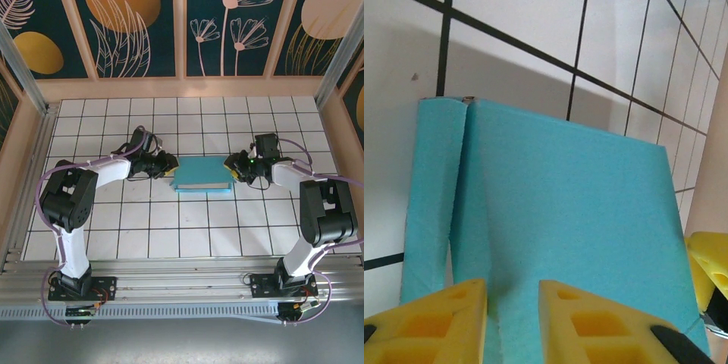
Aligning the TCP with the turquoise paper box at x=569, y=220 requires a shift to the right.
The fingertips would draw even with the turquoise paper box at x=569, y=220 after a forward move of 4.1 cm.
